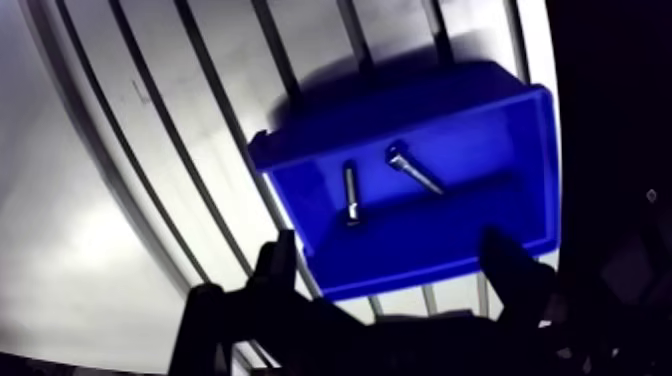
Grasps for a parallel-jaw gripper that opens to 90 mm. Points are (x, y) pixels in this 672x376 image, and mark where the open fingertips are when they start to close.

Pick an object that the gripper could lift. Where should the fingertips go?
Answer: [[494, 164], [573, 146]]

